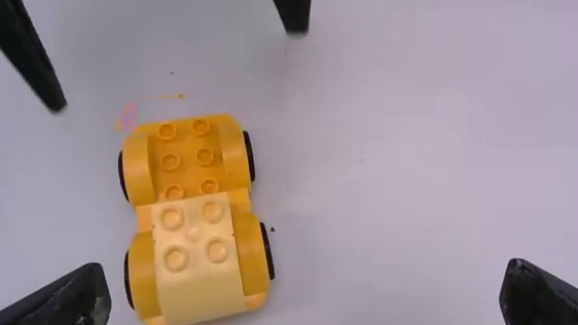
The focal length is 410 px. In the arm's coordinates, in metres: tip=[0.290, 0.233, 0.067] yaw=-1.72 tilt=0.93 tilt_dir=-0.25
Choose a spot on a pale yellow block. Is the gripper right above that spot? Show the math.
Pale yellow block: pixel (195, 257)
Where the gripper would land: (277, 313)
Gap right in the picture: about -0.035 m
Gap up in the picture: about 0.017 m
Picture right, in the arm's axes = (cos(yaw), sin(yaw)) = (cos(-1.72), sin(-1.72)) = (-0.149, -0.989)
Picture up, in the arm's axes = (-sin(yaw), cos(yaw)) = (0.989, -0.149)
Move = gap right * picture right + gap up * picture up = -0.035 * (-0.149, -0.989) + 0.017 * (0.989, -0.149) = (0.022, 0.032) m
Goal = tip + move = (0.290, 0.233) + (0.022, 0.032) = (0.312, 0.265) m
Length of the move = sqrt(0.022^2 + 0.032^2) = 0.039 m
Lined up (within 0.02 m)? 0.039 >= 0.02, so no
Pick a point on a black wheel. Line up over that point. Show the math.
Black wheel: pixel (246, 136)
Where the gripper would land: (277, 313)
Gap right in the picture: about -0.018 m
Gap up in the picture: about 0.080 m
Picture right, in the arm's axes = (cos(yaw), sin(yaw)) = (cos(-1.72), sin(-1.72)) = (-0.149, -0.989)
Picture up, in the arm's axes = (-sin(yaw), cos(yaw)) = (0.989, -0.149)
Move = gap right * picture right + gap up * picture up = -0.018 * (-0.149, -0.989) + 0.080 * (0.989, -0.149) = (0.082, 0.006) m
Goal = tip + move = (0.290, 0.233) + (0.082, 0.006) = (0.372, 0.239) m
Length of the move = sqrt(0.082^2 + 0.006^2) = 0.082 m
Already lined up (within 0.02 m)? 0.082 >= 0.02, so no
